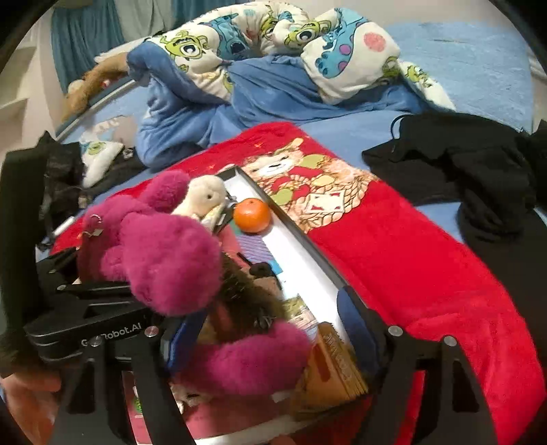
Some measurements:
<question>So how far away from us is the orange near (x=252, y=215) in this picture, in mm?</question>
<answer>The depth is 210 millimeters.</answer>
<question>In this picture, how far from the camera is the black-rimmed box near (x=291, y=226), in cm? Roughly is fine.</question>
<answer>Maybe 18 centimeters.</answer>
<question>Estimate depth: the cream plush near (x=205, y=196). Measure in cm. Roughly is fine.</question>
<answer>About 22 centimeters from the camera.</answer>
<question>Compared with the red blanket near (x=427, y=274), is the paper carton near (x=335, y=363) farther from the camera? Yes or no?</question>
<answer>No</answer>
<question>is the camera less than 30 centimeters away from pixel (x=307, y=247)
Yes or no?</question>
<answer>Yes</answer>
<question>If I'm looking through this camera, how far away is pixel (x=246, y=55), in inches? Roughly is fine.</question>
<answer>I'd say 26 inches.</answer>
